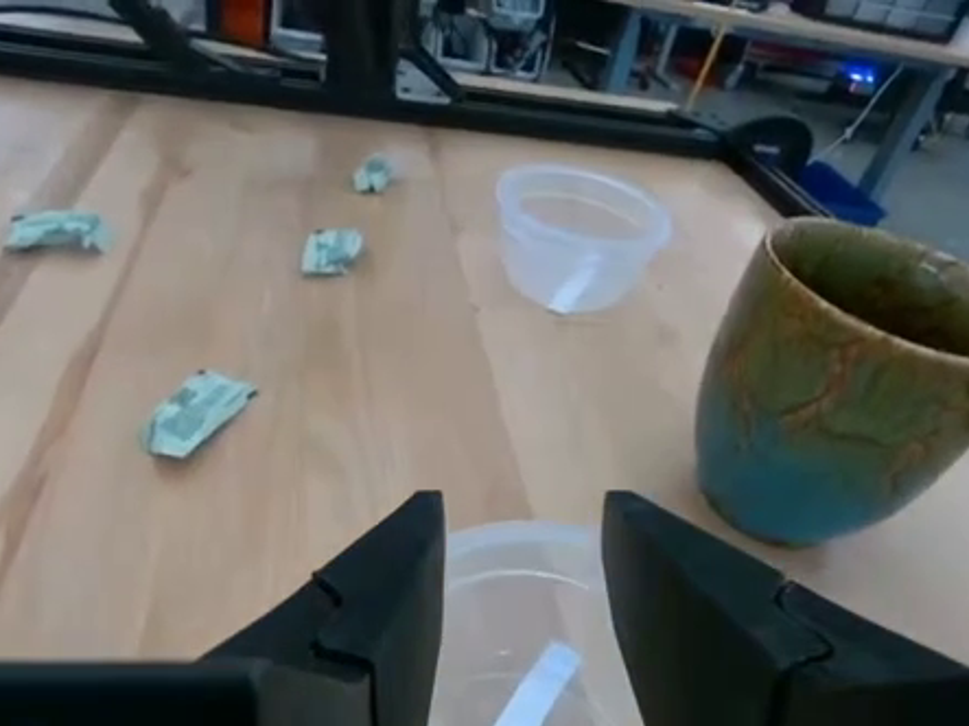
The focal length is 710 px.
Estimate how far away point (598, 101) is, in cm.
73.0
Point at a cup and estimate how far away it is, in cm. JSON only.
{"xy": [878, 348], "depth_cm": 22.1}
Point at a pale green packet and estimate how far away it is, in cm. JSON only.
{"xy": [213, 396], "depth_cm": 30.5}
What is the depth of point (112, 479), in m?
0.27
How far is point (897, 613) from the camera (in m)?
0.28
